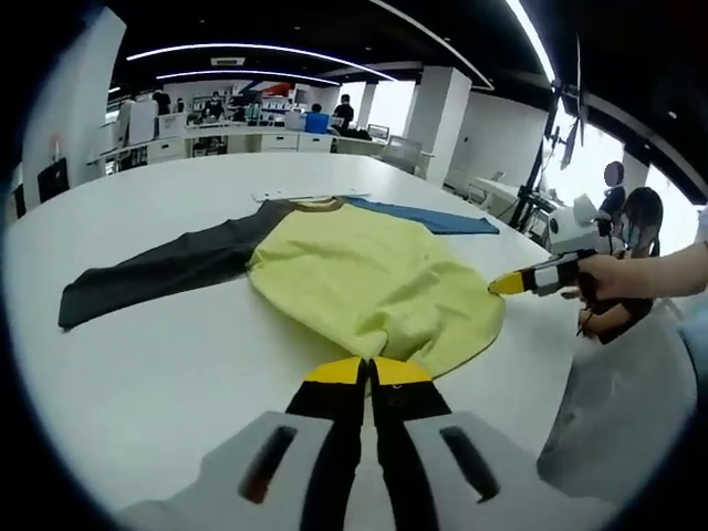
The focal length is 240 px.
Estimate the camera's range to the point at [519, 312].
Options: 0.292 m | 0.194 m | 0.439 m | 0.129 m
0.292 m
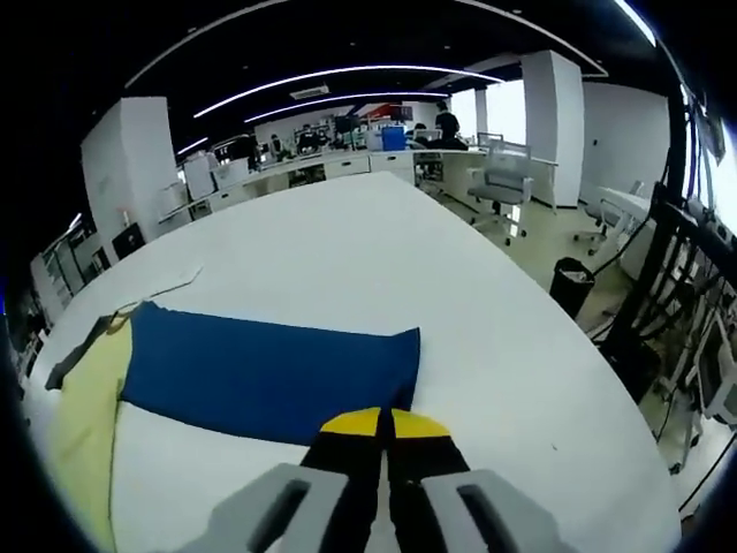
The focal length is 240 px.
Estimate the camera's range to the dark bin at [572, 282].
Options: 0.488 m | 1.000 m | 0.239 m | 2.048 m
1.000 m
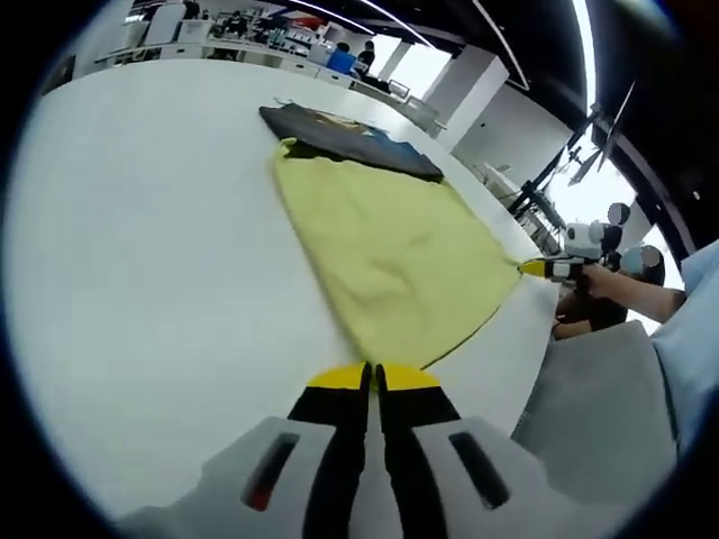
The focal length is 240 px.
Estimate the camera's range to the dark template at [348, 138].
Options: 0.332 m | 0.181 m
0.332 m
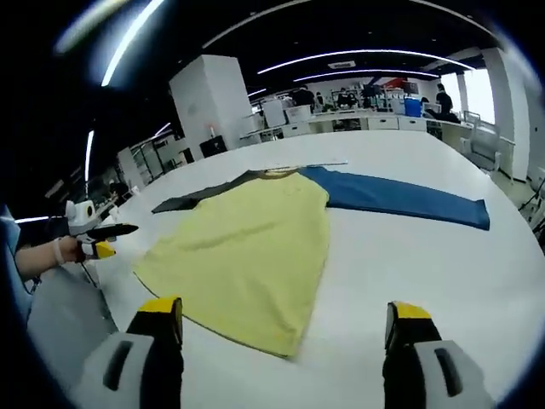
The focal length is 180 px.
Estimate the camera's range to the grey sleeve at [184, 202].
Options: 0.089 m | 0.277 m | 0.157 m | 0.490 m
0.490 m
